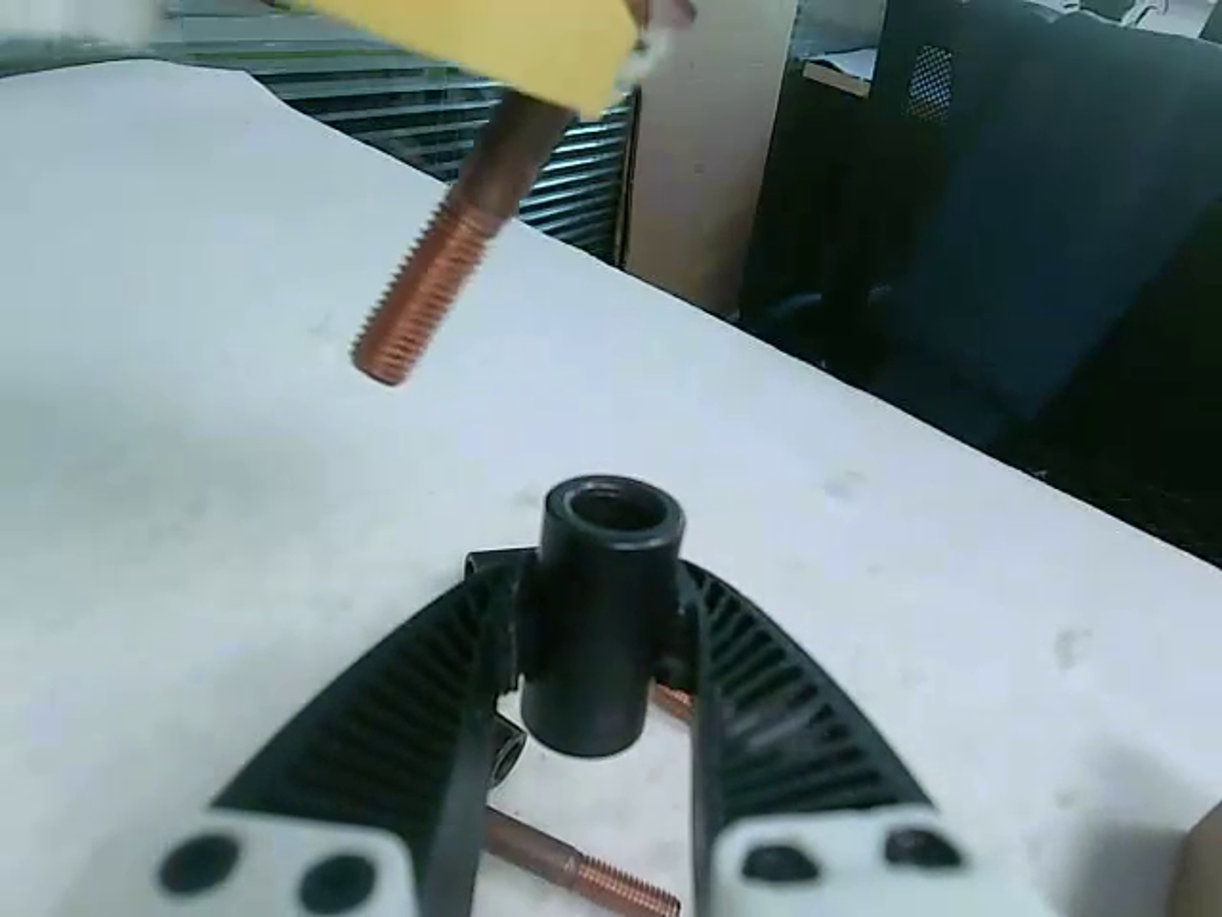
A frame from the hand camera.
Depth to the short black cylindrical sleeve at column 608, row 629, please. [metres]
~0.119 metres
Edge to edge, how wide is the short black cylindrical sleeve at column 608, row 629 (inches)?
~0.9 inches
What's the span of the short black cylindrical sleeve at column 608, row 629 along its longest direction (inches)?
~1.6 inches
